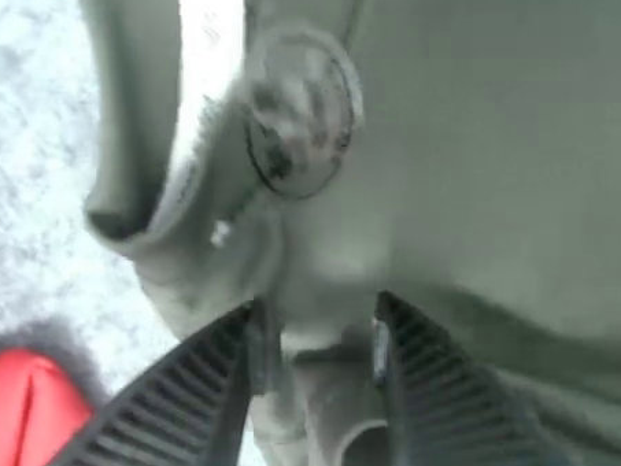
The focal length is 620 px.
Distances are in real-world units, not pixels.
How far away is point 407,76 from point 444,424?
0.216 ft

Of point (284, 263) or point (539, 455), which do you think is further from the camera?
point (284, 263)

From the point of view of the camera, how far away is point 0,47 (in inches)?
4.43

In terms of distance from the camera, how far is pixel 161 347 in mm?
147

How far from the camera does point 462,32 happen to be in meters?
0.120

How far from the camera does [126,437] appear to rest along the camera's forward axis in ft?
0.296

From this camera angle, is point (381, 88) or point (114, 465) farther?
point (381, 88)

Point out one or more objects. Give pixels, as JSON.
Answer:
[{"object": "collar", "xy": [203, 48]}]

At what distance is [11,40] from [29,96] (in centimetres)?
1.0

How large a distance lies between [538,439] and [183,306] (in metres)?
0.077

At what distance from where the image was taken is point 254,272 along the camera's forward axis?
13.4cm

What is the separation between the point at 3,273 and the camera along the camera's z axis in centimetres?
13.5

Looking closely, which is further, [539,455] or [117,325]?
[117,325]

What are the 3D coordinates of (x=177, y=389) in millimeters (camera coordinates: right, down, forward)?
(-21, 25, 99)

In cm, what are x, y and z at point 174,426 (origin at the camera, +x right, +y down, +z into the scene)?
(-2.0, 2.8, 9.3)

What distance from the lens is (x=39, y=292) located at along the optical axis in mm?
138

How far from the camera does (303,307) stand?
0.135 metres

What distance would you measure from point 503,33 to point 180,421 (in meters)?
0.091
